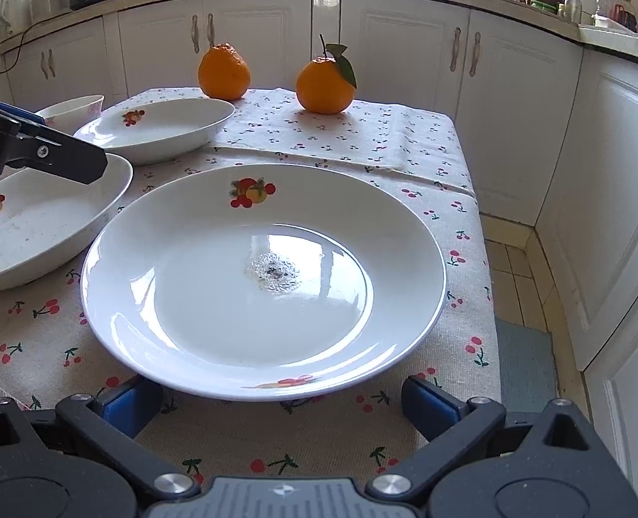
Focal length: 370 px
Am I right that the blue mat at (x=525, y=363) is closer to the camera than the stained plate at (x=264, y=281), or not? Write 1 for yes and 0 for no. 0
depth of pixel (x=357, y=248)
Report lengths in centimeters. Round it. Pixel (x=357, y=248) sits about 22 cm away.
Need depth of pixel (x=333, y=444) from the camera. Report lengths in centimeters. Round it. Roughly 13 cm.
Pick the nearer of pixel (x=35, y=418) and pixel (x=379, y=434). Pretty sure it's pixel (x=35, y=418).
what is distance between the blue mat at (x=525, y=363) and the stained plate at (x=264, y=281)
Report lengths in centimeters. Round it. Close to 90 cm.
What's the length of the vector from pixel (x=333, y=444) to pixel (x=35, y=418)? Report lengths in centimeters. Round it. Approximately 11 cm.
